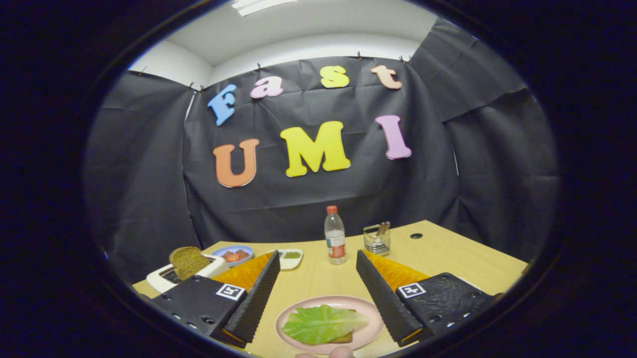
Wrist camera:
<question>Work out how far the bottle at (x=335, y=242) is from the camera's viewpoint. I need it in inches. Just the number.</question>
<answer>18.5</answer>
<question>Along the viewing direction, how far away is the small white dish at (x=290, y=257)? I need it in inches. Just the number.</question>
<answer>21.2</answer>
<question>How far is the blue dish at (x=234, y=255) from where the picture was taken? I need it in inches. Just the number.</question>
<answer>20.7</answer>
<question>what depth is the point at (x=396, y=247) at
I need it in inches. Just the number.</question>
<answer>20.2</answer>
